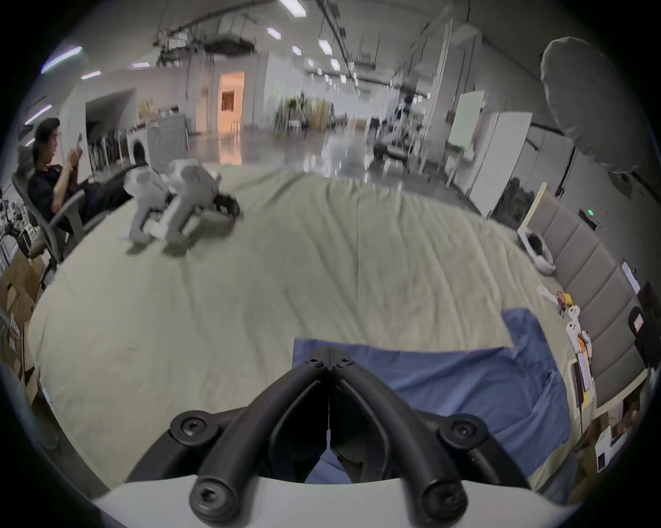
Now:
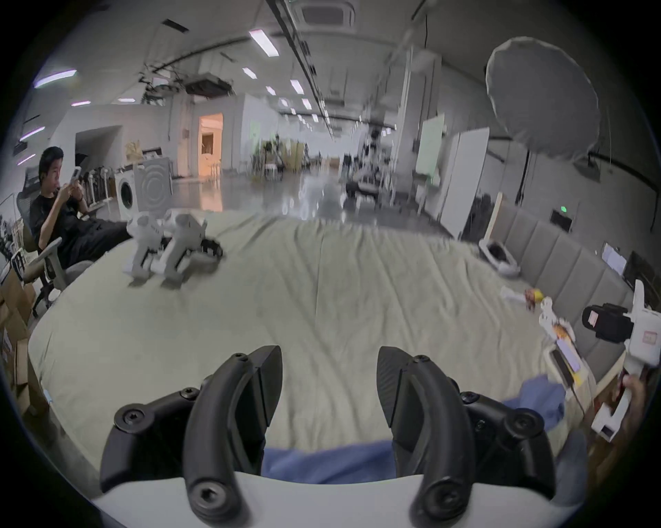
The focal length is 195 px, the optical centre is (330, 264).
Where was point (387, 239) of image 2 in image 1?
[428, 209]
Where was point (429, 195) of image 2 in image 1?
[460, 168]
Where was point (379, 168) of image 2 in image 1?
[409, 134]
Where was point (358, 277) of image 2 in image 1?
[403, 251]
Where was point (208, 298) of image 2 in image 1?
[219, 267]
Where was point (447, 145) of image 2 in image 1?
[483, 121]
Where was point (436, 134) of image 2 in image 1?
[473, 109]
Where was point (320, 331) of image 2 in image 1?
[364, 320]
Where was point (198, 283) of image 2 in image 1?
[207, 249]
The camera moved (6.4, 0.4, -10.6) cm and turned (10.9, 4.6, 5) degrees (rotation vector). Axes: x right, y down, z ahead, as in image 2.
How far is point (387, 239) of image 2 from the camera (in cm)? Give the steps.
Match in image 1: (428, 209)
Lens distortion: too large to triangulate
Depth: about 91.0 cm
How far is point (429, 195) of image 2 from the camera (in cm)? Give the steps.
Match in image 1: (460, 168)
Lens distortion: too large to triangulate
Depth: about 375.6 cm
